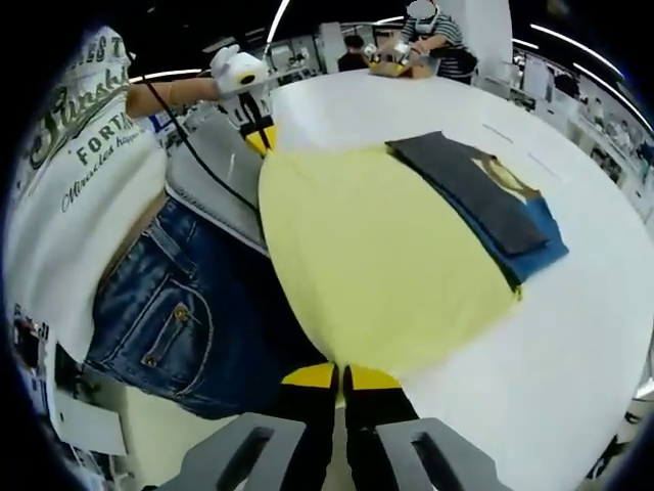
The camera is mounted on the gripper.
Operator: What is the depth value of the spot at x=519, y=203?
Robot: 22.9 centimeters
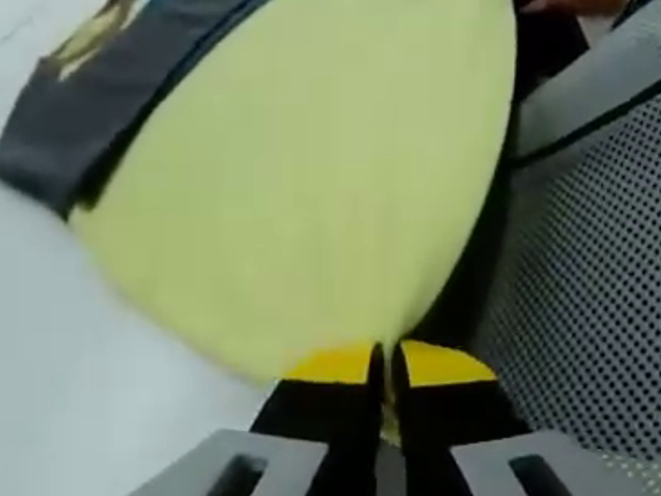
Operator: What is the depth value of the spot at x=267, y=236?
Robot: 20.7 centimeters
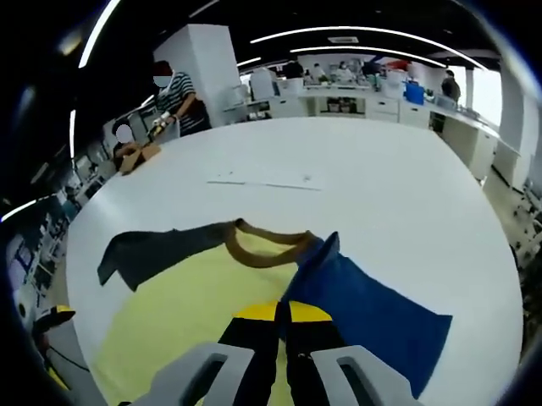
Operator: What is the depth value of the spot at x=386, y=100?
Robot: 139.6 centimeters
